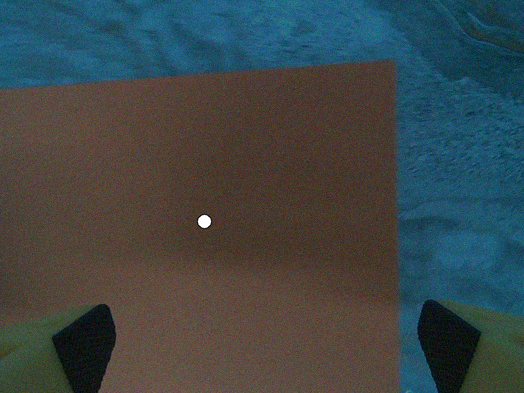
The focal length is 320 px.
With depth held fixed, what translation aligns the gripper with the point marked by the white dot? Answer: left 26 mm, then up 4 mm
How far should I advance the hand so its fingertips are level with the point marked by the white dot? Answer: 50 mm
